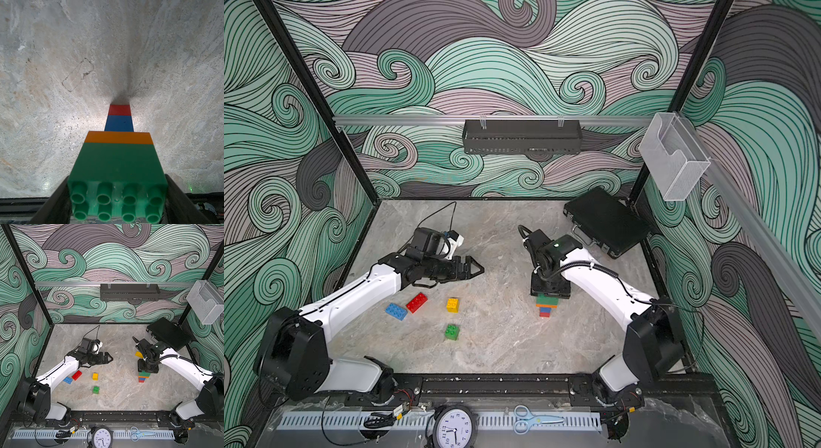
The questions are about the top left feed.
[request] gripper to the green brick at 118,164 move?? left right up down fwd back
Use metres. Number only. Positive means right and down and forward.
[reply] +0.001, -0.017, +0.000
